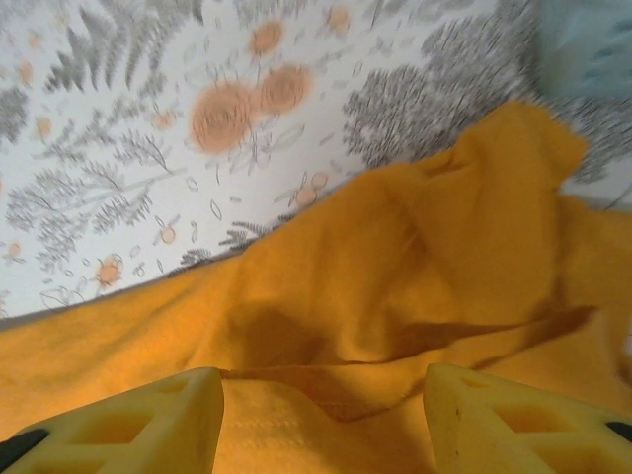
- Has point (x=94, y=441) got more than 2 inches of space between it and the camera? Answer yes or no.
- Yes
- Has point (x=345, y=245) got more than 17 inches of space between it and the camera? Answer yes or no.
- No
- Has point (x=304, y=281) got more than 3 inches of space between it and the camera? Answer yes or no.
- Yes
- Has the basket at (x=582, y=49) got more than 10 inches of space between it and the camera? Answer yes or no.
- No
